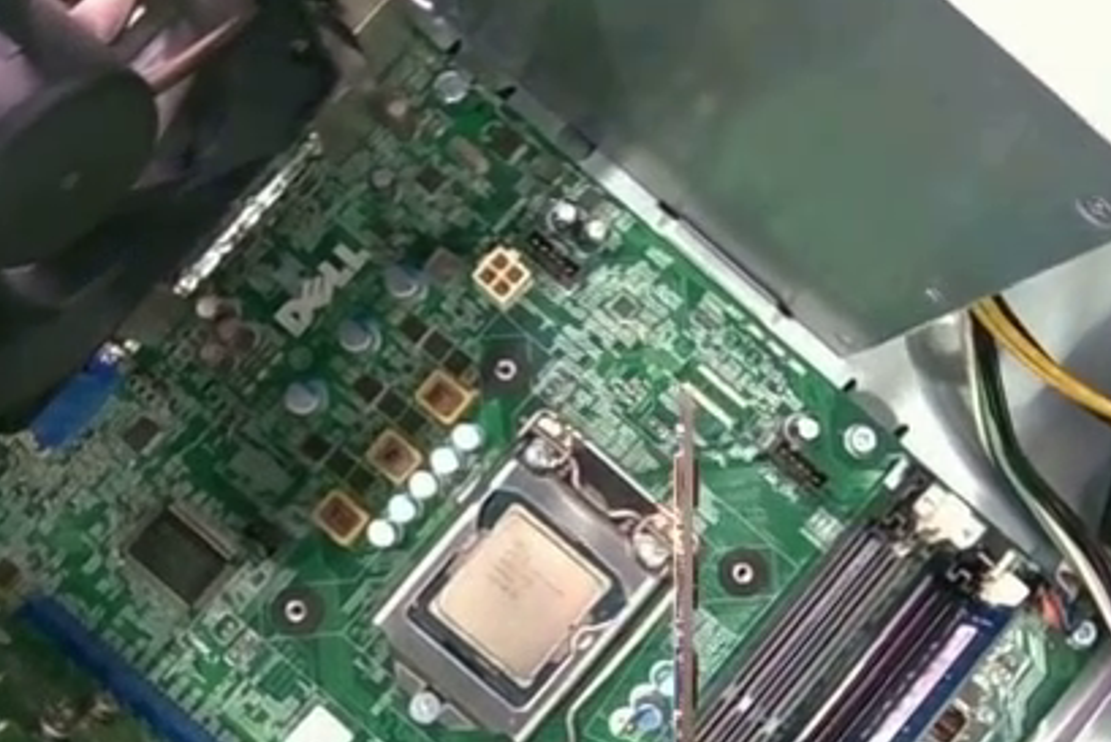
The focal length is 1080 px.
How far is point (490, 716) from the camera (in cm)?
24.9
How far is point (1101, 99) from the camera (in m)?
0.12
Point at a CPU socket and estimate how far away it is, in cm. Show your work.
Position in the image: (536, 585)
Endpoints: (443, 699), (623, 475)
Apparent size = sqrt((623 - 443)^2 + (699 - 475)^2) = 287 px
Physical size: about 6.7 cm
Depth = focal length * physical size / apparent size = 1080 * 6.7 / 287 = 25.2 cm
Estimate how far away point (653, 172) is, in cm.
25.8
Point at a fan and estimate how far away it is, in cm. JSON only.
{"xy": [36, 159], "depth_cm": 15.1}
